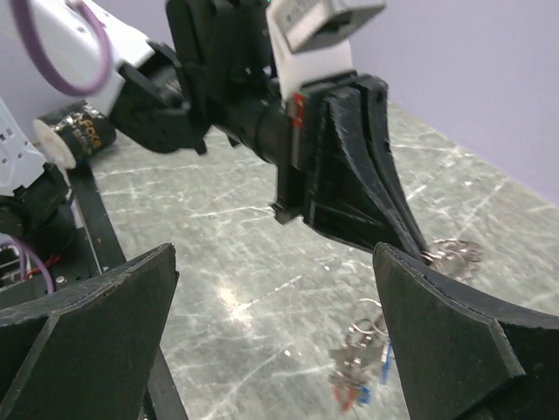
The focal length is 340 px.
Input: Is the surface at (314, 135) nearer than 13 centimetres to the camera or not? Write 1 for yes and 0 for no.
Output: 0
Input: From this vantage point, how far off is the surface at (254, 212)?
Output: Approximately 60.0 centimetres.
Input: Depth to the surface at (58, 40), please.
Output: Its depth is about 24.5 centimetres.
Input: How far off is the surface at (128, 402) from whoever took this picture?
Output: Close to 10.5 centimetres.
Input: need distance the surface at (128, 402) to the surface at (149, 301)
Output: It's about 3.1 centimetres.
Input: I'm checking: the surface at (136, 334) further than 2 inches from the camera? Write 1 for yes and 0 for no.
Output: 1
